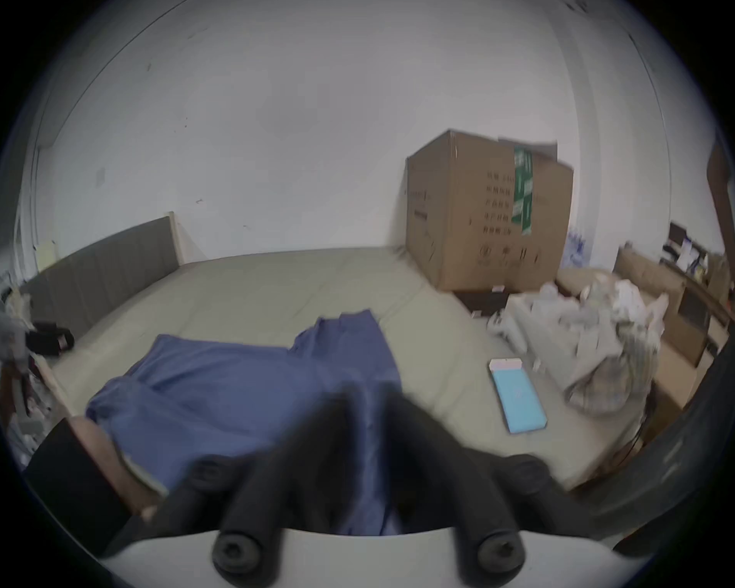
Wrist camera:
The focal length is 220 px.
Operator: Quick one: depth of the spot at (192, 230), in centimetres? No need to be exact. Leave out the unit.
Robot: 85
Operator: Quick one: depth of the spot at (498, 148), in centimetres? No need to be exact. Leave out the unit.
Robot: 39
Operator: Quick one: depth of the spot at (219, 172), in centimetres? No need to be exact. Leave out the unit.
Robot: 74
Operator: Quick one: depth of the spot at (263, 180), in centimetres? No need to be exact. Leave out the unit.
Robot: 78
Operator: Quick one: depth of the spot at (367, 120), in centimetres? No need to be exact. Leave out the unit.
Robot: 69
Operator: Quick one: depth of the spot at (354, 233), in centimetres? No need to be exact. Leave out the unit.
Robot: 92
